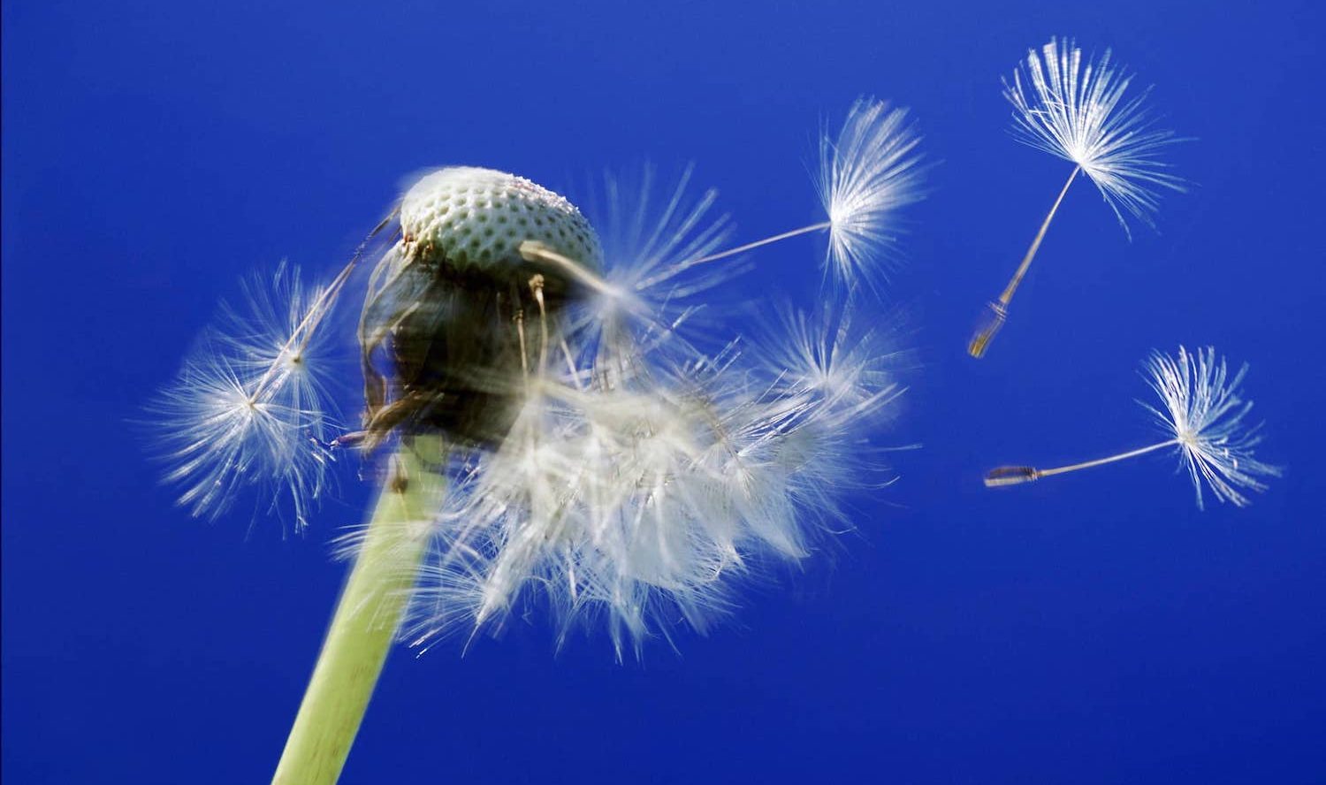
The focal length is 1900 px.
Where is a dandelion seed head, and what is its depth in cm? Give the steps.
Position in the image: (488, 219)
Endpoints: (400, 211), (591, 230)
Size in the image = √((591 - 400)² + (230 - 211)²) = 192 px
True size ≈ 1.1 cm
Distance = focal length · true size / size in the image = 1900 · 1.1 / 192 = 10.9 cm
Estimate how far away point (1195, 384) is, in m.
0.141
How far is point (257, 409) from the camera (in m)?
0.133
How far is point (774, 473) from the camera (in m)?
0.126
